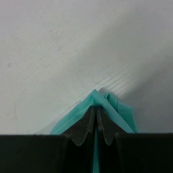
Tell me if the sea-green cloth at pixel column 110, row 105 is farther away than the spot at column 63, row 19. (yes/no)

no

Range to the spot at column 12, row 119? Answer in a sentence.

The camera sees the spot at column 12, row 119 at a depth of 20.0 centimetres.

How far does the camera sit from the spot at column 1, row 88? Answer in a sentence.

The spot at column 1, row 88 is at a depth of 20.5 centimetres.

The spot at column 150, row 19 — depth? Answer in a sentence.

The estimated depth of the spot at column 150, row 19 from the camera is 15.1 centimetres.

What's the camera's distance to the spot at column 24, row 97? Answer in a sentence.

The spot at column 24, row 97 sits 19.5 centimetres from the camera.

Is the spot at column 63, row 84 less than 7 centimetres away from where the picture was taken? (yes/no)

no

